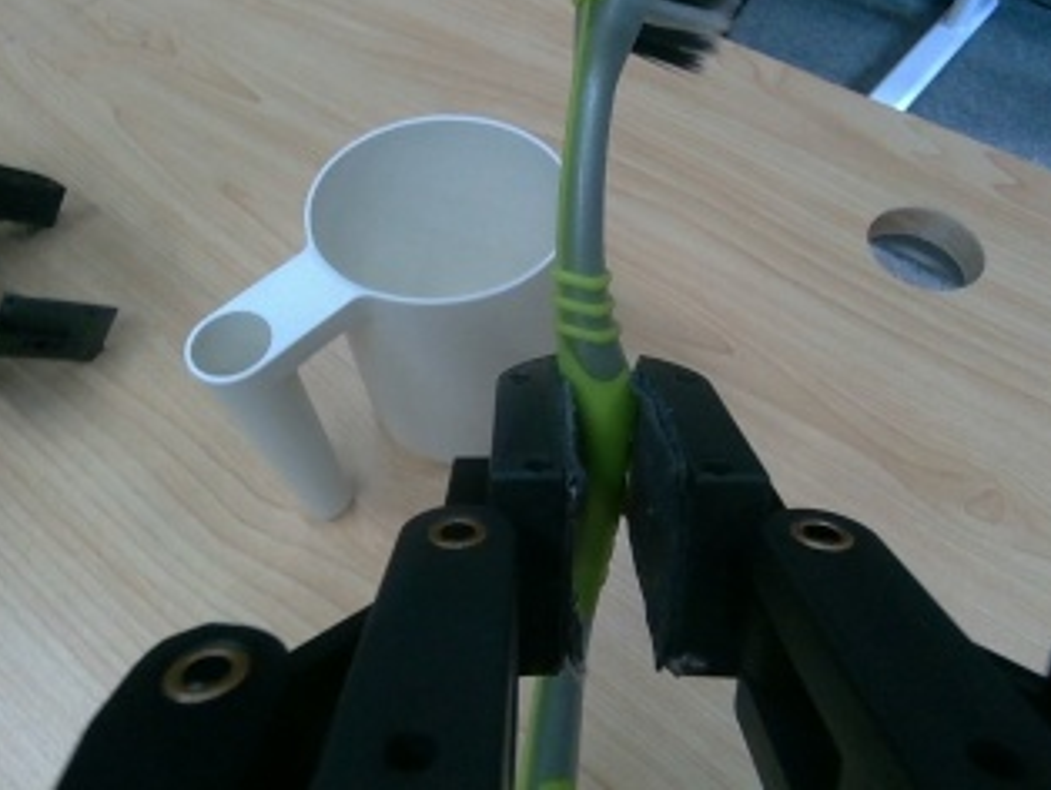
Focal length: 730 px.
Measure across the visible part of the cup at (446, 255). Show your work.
Real size ≈ 12.2 cm
Edges: (279, 466), (540, 139)
Apparent size = √((540 − 279)² + (466 − 139)²) = 418 px
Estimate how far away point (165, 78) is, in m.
0.398
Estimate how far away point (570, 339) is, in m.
0.094
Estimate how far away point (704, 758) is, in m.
0.213
